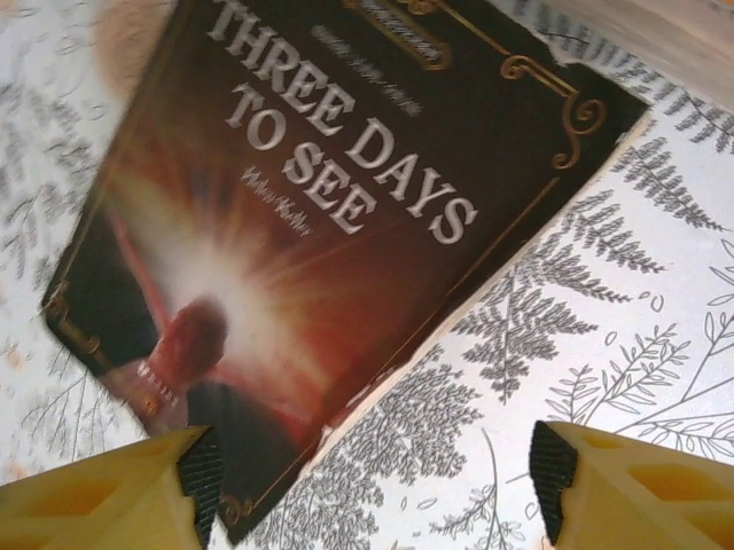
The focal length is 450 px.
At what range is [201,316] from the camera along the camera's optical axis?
0.175 m

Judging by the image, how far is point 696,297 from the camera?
0.426 feet

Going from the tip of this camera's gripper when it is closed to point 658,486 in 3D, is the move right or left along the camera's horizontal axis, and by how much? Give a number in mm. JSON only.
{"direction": "right", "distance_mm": 46}

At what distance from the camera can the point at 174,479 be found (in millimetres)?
74

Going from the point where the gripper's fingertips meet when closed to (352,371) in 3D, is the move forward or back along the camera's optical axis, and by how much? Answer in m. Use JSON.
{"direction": "forward", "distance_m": 0.056}

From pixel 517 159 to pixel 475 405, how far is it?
0.088m

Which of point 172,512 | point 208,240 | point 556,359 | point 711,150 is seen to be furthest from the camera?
point 208,240

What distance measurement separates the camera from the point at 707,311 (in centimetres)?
13.0

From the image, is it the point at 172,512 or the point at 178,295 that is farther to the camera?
the point at 178,295

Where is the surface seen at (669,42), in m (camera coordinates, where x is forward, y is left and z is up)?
(0.118, -0.080, 0.062)

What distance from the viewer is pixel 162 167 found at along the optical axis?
16.8 cm

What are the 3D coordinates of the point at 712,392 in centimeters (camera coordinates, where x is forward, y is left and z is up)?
(13.4, -10.4, -3.6)

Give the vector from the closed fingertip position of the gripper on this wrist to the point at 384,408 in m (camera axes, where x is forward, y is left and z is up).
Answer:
(0.079, -0.004, -0.016)

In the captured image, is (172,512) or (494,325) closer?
(172,512)

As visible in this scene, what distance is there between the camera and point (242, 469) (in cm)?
18.0

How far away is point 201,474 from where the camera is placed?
0.278 ft

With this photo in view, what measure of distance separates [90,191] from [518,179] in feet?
0.556

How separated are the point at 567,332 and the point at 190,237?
138mm

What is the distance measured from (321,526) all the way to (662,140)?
19.4 cm

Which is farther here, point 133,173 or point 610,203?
point 133,173

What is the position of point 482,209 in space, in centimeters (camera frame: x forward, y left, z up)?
(12.3, -3.1, 1.8)

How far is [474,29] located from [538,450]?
0.106m

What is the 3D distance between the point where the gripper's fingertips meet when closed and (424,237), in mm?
63

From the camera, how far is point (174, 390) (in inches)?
7.41

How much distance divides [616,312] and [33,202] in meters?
0.249

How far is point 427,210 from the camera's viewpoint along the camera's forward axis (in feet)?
0.431

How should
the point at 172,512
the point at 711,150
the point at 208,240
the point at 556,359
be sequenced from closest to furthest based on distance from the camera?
the point at 172,512 < the point at 711,150 < the point at 556,359 < the point at 208,240
